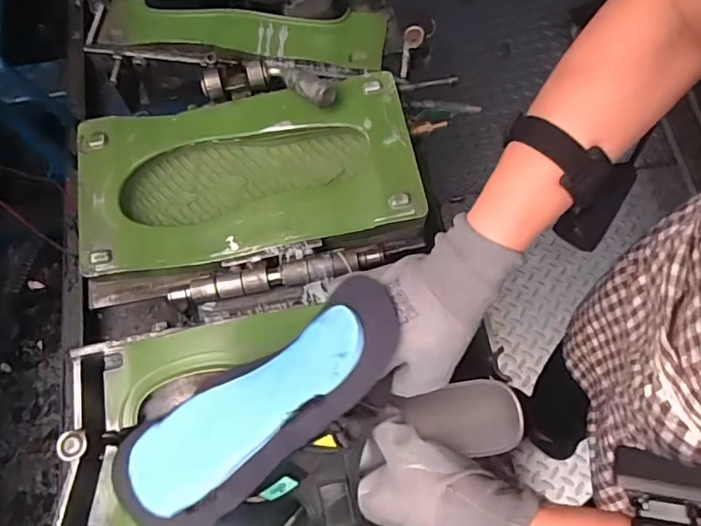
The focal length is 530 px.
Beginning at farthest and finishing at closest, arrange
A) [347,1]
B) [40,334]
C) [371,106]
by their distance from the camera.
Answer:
[40,334]
[347,1]
[371,106]

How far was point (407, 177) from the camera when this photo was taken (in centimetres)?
56.8

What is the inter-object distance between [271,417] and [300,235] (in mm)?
211

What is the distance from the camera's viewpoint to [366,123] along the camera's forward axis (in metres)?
0.60

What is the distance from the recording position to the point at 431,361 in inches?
15.35

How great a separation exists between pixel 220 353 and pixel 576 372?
1.495 ft

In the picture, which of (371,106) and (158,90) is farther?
(158,90)

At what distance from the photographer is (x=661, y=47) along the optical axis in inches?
13.56

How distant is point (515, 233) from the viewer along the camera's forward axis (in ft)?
1.25

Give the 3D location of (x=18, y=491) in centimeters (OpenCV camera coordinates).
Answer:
(-77.2, 53.1, 124.1)

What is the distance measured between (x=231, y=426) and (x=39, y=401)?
1.16m

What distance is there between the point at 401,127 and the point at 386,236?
0.12 metres

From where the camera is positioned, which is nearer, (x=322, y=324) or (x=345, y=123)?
(x=322, y=324)

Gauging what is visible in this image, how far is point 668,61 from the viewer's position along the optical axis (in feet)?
1.15

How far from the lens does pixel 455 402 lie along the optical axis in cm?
48.4

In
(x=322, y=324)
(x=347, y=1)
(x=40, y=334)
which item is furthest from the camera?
(x=40, y=334)

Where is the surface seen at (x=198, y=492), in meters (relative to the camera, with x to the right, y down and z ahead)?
(-0.118, 0.178, 0.414)

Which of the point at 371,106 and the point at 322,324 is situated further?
the point at 371,106

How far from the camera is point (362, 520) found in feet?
1.40

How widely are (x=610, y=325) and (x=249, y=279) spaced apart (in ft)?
1.29

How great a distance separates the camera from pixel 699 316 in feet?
1.11

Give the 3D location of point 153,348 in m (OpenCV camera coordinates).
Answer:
(-0.190, 0.083, 0.516)

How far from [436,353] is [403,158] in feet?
0.86
